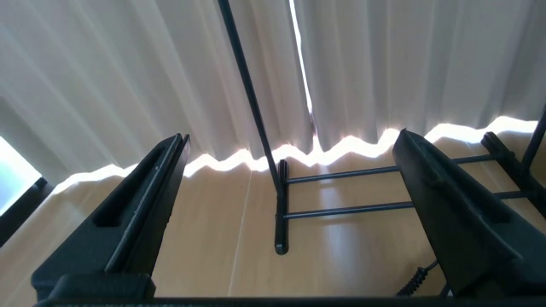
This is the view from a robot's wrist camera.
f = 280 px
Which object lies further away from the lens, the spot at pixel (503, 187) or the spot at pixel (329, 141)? spot at pixel (329, 141)
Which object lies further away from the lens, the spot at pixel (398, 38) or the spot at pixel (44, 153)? spot at pixel (44, 153)
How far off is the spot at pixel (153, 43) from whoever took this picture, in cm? 99.4
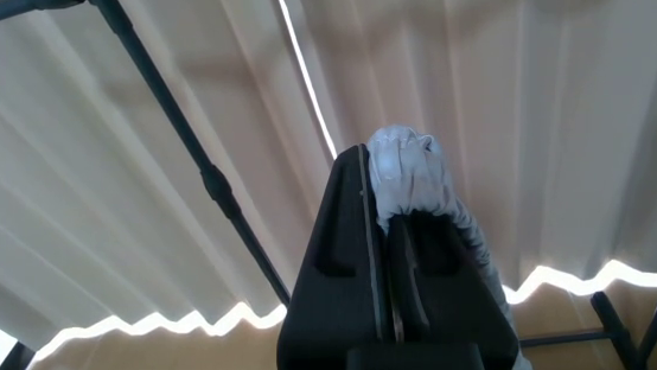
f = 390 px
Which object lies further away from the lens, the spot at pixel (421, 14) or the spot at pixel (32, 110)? spot at pixel (32, 110)
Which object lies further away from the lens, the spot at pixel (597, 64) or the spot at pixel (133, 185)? spot at pixel (133, 185)
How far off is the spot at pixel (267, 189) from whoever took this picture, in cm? 97.5
